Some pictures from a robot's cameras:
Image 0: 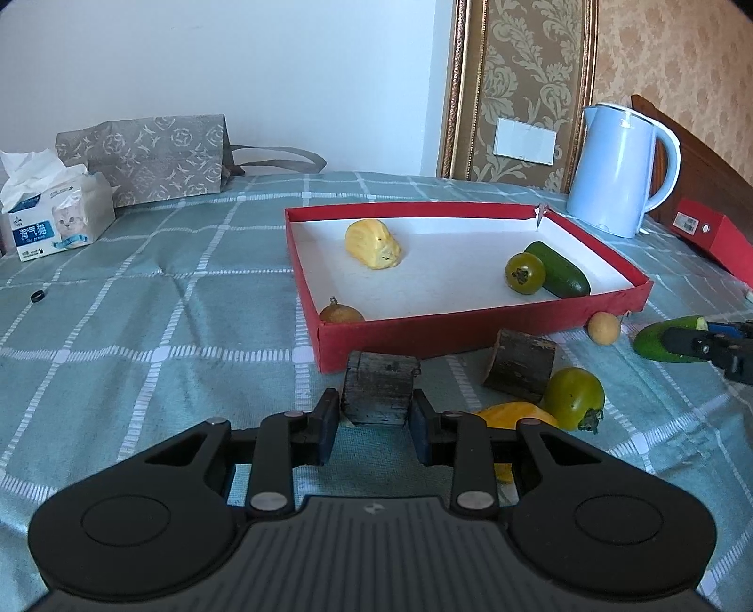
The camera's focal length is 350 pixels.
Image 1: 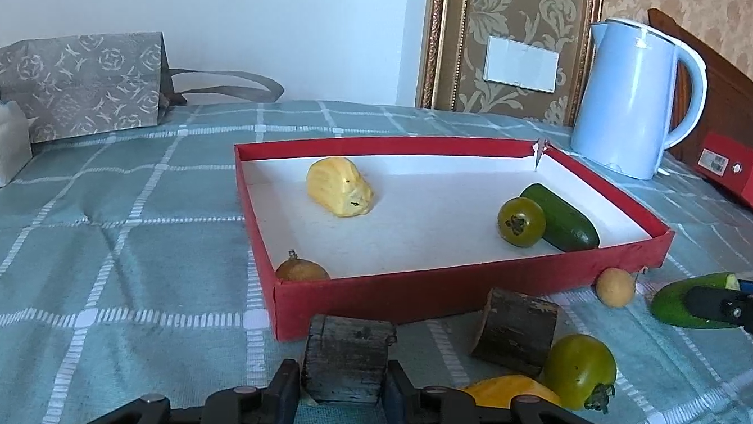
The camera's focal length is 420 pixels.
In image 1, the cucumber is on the right.
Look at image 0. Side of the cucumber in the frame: right.
